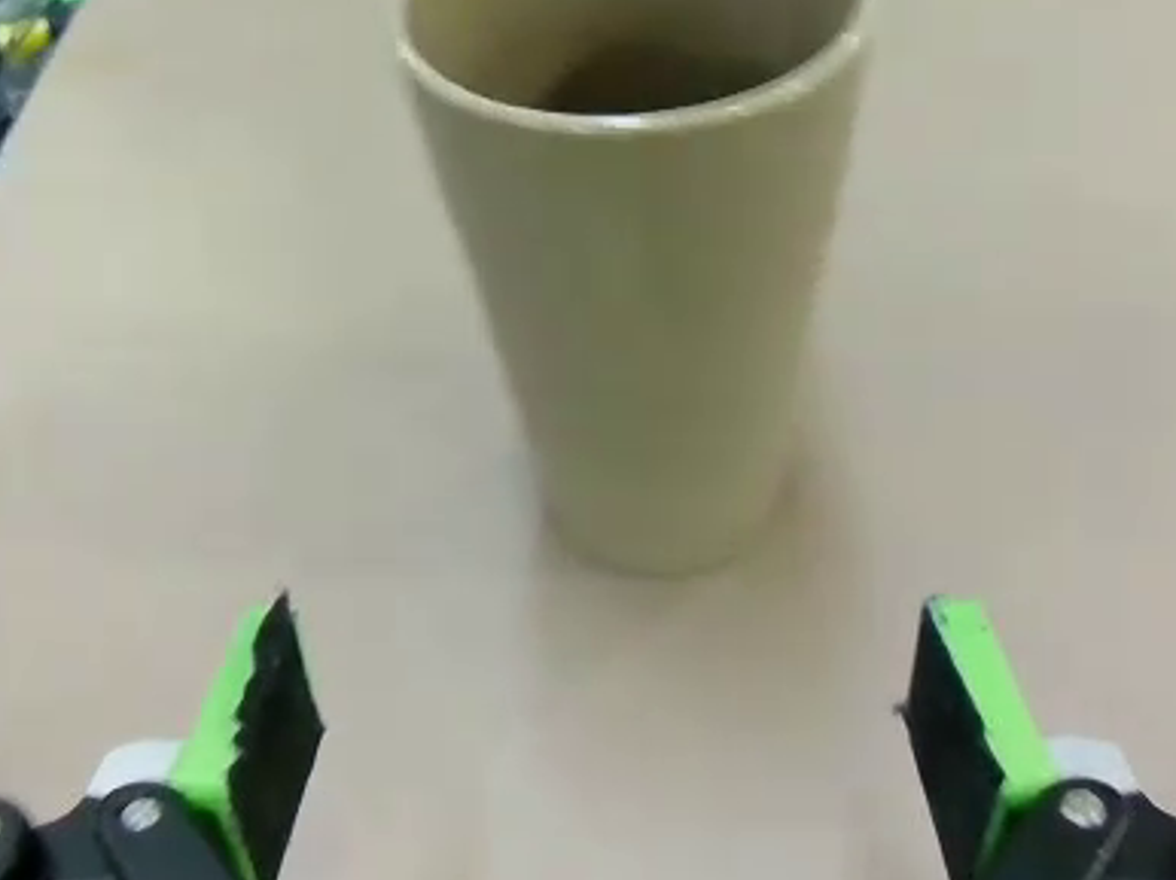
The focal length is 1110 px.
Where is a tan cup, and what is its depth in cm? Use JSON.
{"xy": [629, 53], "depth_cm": 24.5}
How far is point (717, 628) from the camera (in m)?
0.272
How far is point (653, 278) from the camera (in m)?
0.187
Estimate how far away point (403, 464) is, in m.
0.313
